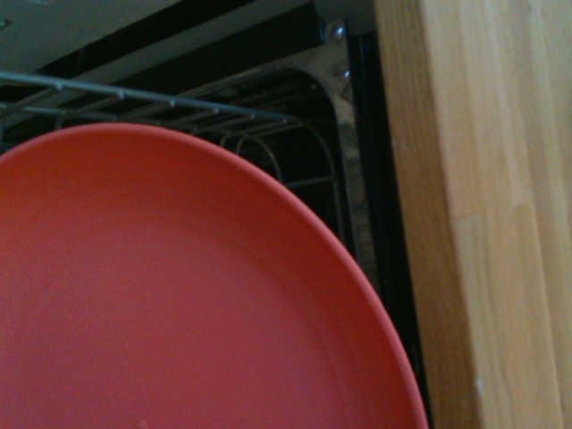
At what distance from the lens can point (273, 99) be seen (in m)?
0.400

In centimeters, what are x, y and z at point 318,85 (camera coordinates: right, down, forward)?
(2.1, -8.2, 35.9)

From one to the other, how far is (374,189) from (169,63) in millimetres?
195

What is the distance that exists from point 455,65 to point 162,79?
0.234m

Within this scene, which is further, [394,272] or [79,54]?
[79,54]

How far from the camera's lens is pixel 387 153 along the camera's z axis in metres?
0.321

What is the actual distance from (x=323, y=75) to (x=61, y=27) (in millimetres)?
194

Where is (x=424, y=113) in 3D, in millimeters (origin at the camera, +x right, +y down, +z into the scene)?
(69, -48, 273)

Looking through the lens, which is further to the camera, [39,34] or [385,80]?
[39,34]

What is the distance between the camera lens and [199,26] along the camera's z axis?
1.239 ft

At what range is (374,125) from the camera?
1.081 ft

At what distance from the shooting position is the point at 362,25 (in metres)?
0.326

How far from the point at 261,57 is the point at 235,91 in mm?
46

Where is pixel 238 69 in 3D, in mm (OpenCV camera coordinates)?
(-34, -98, 379)

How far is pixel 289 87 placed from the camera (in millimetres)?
383

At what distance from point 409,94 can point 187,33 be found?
0.185 m

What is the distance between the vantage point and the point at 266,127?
39.0cm

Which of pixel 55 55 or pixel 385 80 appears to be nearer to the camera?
pixel 385 80

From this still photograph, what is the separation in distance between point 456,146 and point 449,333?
0.095 metres

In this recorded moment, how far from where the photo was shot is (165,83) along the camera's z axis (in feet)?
1.383

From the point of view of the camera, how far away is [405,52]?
276 mm
